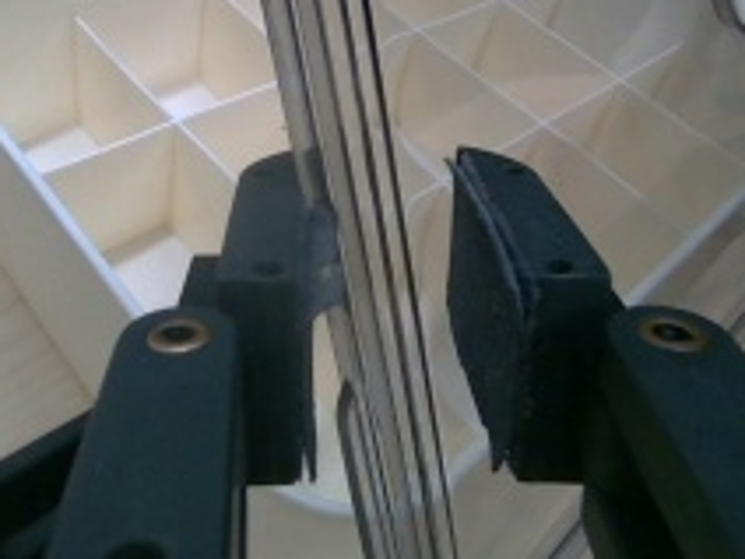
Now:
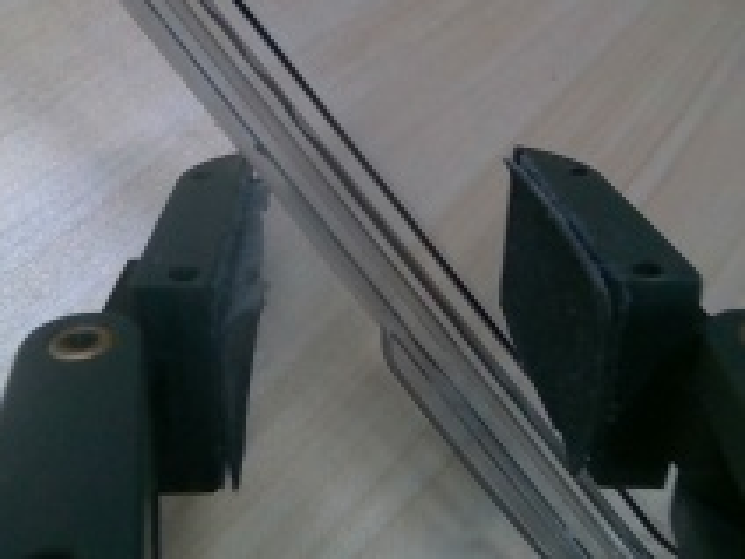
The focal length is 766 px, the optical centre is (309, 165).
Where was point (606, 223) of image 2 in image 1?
on the gripper
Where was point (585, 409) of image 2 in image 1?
on the gripper
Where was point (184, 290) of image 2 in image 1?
on the gripper
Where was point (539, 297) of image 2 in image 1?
on the gripper
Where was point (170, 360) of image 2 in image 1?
on the gripper
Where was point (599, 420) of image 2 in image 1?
on the gripper
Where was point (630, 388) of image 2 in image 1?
on the gripper
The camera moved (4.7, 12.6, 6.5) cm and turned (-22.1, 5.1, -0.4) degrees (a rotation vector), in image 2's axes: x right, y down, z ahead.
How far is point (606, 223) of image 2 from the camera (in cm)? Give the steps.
Same point in image 1: it moves with the camera, so can't triangulate
Depth ≈ 8.1 cm
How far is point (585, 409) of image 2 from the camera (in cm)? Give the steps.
Same point in image 1: it moves with the camera, so can't triangulate
Depth ≈ 7.7 cm
